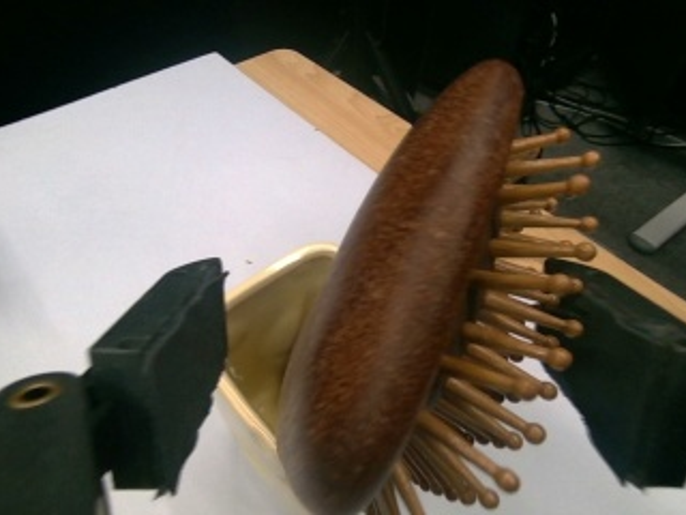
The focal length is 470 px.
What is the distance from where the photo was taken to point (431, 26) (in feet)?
4.566

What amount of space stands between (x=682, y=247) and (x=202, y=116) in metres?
1.359

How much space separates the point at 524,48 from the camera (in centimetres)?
146.4

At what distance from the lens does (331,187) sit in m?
0.407

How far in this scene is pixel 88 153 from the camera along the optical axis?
42.9 cm

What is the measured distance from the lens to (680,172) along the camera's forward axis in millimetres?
1478

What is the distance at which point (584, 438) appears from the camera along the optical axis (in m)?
0.269

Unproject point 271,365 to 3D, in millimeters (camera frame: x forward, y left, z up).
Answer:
(250, 39, -58)

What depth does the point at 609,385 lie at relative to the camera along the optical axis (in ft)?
0.243

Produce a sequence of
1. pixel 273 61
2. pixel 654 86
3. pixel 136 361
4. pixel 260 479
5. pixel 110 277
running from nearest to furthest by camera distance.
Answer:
pixel 136 361
pixel 260 479
pixel 110 277
pixel 273 61
pixel 654 86

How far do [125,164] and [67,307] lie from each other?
155mm

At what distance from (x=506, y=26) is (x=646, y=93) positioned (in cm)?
45.4

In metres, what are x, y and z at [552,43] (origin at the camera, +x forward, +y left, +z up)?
(1.594, -0.719, 0.734)

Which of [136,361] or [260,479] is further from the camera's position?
[260,479]

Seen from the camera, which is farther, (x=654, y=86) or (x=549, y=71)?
(x=549, y=71)

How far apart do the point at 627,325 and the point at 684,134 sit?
1.898 meters

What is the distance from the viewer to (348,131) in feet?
1.600
